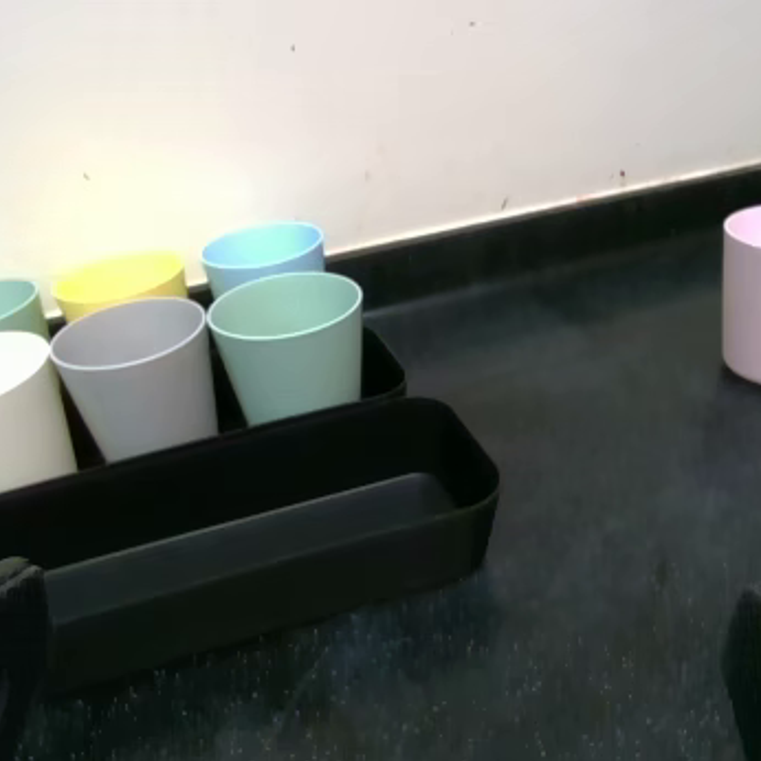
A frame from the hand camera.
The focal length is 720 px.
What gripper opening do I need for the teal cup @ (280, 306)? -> 6.8 centimeters
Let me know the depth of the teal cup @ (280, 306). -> 38.1 centimeters
